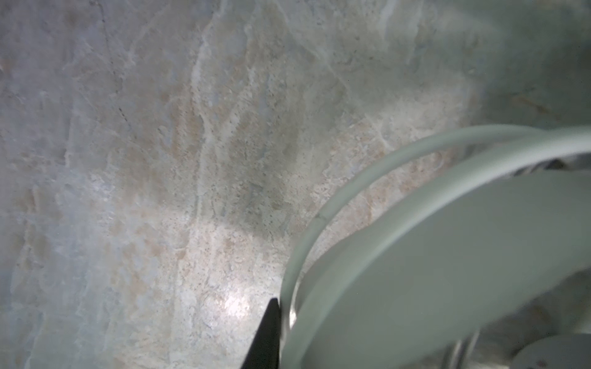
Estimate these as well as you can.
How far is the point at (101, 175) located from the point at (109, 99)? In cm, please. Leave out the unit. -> 3.8
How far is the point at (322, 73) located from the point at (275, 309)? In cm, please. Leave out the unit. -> 10.6
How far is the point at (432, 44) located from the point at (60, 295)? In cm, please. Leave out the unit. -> 24.5
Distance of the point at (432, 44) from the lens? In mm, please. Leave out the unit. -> 106
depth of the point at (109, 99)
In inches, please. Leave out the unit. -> 4.2
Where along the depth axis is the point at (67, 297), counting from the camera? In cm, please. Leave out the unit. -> 12.2
